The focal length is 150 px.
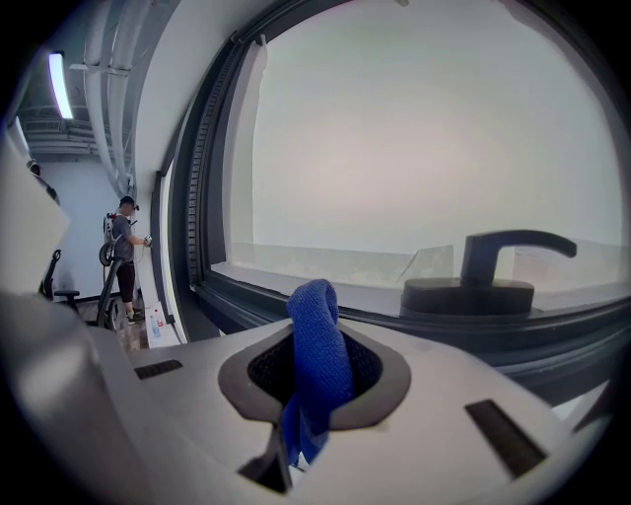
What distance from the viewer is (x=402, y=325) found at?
89 millimetres

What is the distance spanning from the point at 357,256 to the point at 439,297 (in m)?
0.09

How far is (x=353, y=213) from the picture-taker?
16.0cm

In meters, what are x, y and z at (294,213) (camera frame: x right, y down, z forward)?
(-0.032, -0.048, 0.202)

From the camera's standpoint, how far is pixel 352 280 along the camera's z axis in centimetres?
16.7

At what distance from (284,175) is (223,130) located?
9.08 inches

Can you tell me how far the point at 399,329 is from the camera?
0.09 metres

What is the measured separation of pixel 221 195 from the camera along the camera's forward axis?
10.74 inches

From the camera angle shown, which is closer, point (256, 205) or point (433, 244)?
point (433, 244)

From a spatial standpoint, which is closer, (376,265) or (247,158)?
(376,265)

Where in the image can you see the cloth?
[316, 360]

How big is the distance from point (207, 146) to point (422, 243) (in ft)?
1.34

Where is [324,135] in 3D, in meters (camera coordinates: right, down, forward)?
(0.010, -0.148, 0.168)

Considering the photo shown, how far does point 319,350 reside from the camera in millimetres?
69

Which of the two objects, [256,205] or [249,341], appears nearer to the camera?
[249,341]

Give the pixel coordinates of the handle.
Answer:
(493,265)

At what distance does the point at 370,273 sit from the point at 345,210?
7.6 cm

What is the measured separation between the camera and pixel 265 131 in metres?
0.23

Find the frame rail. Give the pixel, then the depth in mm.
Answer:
(264, 305), 154 mm

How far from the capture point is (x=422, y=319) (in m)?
0.09
